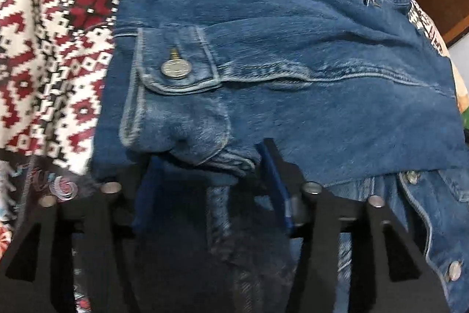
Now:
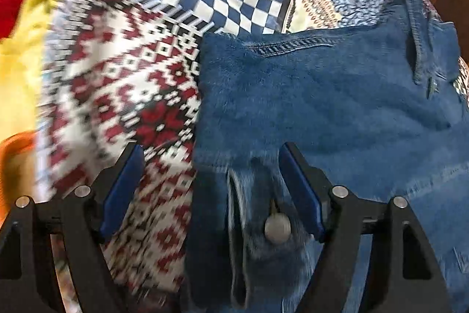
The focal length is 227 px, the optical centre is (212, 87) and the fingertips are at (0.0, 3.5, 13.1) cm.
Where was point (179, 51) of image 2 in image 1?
out of view
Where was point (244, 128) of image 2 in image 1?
[158, 8]
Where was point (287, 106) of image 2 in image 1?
out of view
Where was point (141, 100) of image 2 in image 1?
out of view
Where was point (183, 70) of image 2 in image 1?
out of view
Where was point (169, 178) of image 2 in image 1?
[91, 54]
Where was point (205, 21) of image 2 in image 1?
out of view
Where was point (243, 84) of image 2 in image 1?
out of view
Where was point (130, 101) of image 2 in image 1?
out of view
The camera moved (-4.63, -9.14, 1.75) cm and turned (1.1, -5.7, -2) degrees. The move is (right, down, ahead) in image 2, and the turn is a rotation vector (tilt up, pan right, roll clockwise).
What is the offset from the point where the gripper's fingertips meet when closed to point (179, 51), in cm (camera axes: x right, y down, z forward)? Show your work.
In image 1: out of view, so can't triangulate
Depth by eye ≈ 16.7 cm
Right of the camera = (x - centre x) * depth / focal length = (179 - 212) * 16.7 / 227 = -2.4 cm
Down from the camera = (y - centre y) * depth / focal length = (51 - 87) * 16.7 / 227 = -2.6 cm
From the fingertips = (right, down, depth) - fingertips = (-2.4, -2.6, 16.7) - (0.0, 3.5, 13.1) = (-2.4, -6.1, 3.6) cm
Between the fingers? no
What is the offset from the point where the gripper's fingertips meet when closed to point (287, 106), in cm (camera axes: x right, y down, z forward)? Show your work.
In image 1: out of view, so can't triangulate
Depth by eye ≈ 16.6 cm
Right of the camera ≈ 5.8 cm
Down from the camera ≈ 1.4 cm
From the fingertips = (right, down, depth) - fingertips = (5.8, 1.4, 16.6) - (0.0, 3.5, 13.1) = (5.8, -2.1, 3.5) cm
Between the fingers? no
